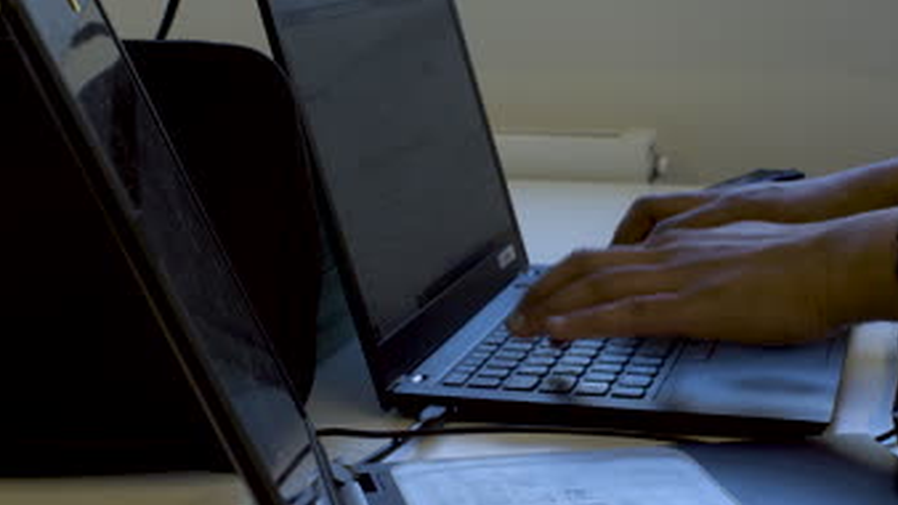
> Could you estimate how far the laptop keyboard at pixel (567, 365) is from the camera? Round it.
92 cm.
